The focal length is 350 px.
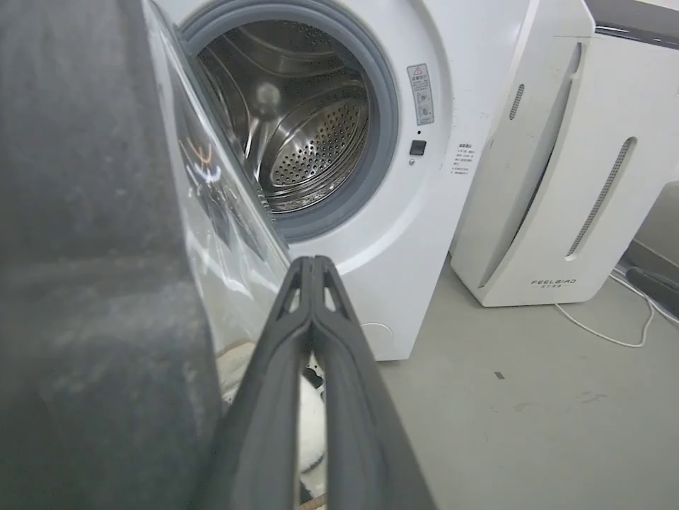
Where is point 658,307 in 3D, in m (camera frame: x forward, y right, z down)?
(1.111, 1.007, 0.165)

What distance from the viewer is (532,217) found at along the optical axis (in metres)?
0.828

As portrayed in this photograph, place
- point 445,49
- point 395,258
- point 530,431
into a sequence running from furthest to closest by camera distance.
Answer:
point 530,431 > point 395,258 > point 445,49

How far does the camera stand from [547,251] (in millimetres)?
899

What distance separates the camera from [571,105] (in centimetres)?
69.1

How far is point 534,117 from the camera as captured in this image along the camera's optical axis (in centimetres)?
77.6

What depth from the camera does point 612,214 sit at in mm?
854

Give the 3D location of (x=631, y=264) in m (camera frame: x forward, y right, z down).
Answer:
(1.226, 1.011, 0.033)

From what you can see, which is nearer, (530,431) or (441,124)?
(441,124)

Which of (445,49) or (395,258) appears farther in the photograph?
(395,258)

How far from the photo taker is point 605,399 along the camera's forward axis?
782mm

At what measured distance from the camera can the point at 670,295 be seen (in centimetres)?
107.8

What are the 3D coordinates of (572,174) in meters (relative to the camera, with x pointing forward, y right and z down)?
(0.766, 0.506, -0.175)

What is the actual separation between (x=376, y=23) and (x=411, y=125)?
0.459 feet

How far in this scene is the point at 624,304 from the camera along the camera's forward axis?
1.114 metres

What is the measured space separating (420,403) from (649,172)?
0.729 metres

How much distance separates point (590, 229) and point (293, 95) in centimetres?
79.8

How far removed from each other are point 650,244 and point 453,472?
1041 mm

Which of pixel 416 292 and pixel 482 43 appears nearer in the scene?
pixel 482 43

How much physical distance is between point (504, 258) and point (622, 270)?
674mm

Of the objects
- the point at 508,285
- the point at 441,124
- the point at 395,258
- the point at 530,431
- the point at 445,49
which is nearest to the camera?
the point at 445,49

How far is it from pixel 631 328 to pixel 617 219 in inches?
14.15

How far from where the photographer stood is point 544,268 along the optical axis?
934 mm
